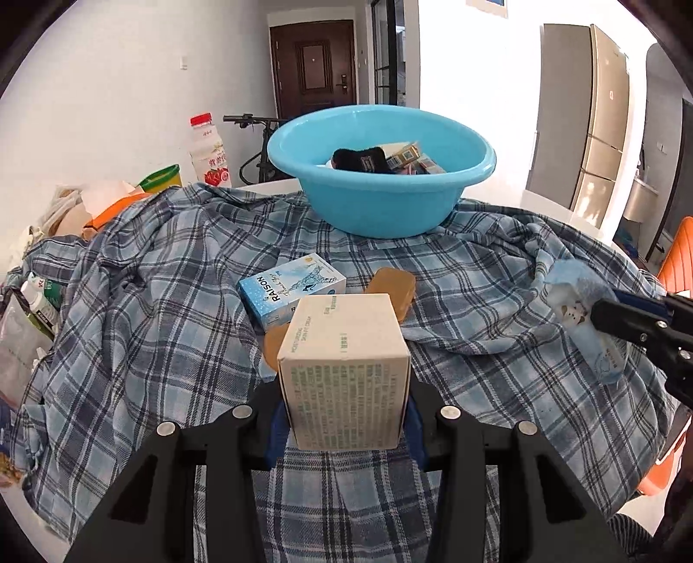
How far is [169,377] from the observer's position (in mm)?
169

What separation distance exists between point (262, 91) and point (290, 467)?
3.516 metres

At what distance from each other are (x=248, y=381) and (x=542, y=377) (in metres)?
0.250

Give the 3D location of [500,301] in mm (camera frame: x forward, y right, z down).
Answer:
(236, 155, 9)

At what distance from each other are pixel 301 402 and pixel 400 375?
0.116ft

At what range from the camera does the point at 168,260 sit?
253 millimetres

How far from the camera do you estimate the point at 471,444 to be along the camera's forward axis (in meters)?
0.060

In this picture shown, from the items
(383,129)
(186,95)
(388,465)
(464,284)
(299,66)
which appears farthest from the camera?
(299,66)

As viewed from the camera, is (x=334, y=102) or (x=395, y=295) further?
(x=334, y=102)

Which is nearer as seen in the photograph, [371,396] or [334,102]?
[371,396]

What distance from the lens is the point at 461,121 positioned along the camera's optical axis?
4.353 feet

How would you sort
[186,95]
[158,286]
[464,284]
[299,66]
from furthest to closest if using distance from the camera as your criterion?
[299,66] > [186,95] > [464,284] > [158,286]

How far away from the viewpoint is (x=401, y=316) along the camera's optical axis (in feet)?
0.752

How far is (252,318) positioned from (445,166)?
0.367 meters

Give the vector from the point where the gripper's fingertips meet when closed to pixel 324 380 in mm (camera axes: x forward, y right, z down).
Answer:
(-49, -7, -7)

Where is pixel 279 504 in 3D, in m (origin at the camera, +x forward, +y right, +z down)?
(0.123, -0.042, 0.132)

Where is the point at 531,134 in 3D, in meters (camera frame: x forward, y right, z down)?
(1.330, 1.348, -1.159)

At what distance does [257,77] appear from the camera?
6.979 feet

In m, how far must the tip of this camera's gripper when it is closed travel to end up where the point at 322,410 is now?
0.045

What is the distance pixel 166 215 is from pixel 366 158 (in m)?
0.267

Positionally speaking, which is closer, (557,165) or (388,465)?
(388,465)

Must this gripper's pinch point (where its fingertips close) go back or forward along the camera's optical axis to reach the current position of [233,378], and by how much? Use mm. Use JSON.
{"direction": "forward", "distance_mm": 61}

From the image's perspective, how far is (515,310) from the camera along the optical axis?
0.220 metres

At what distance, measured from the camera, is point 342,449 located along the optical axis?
9.5cm

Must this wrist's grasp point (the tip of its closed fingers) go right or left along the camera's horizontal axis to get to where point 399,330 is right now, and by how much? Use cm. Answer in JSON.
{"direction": "right", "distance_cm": 1.9}

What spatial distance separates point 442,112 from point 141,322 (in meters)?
1.766

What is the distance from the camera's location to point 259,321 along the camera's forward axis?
0.217 meters
